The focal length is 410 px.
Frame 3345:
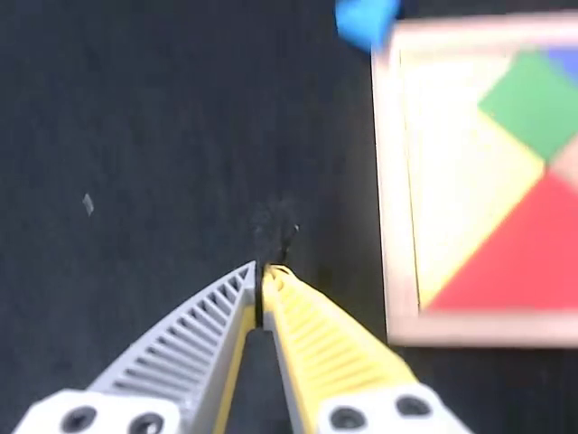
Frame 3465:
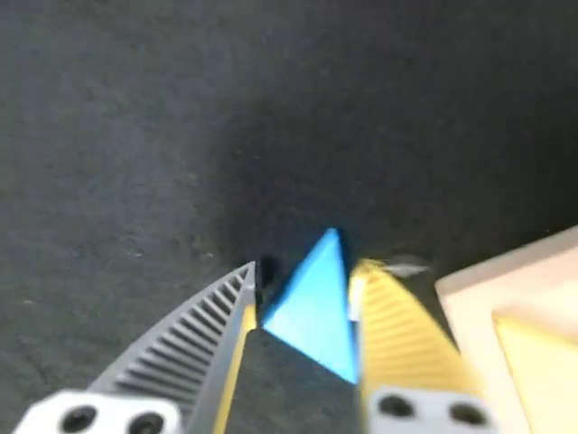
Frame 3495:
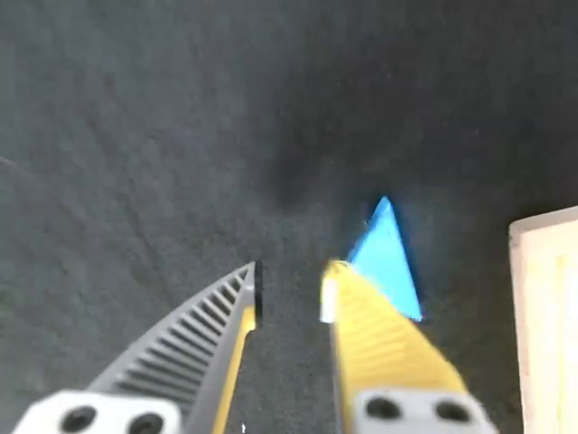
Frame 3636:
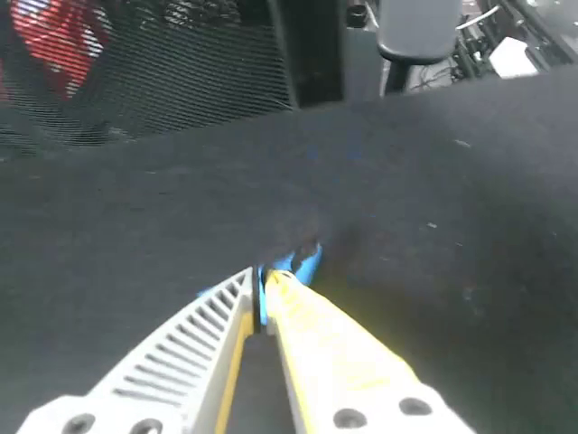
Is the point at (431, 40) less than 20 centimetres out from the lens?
no
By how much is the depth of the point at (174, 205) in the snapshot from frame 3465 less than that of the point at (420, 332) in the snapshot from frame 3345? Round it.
4 centimetres
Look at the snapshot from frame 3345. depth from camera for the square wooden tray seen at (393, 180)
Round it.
16 centimetres
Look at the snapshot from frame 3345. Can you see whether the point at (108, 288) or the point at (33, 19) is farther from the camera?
the point at (33, 19)
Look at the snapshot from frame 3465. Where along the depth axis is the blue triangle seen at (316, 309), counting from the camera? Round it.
11 centimetres
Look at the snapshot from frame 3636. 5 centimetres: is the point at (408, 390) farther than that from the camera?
yes
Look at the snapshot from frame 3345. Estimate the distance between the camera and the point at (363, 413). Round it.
7 centimetres
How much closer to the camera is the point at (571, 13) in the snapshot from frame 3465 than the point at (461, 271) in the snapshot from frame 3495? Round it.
6 centimetres
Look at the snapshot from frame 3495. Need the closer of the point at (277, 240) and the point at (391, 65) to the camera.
the point at (391, 65)
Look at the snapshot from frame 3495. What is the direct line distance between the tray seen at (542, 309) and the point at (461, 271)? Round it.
3 centimetres
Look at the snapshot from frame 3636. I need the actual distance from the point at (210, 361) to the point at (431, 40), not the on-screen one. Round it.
51 centimetres
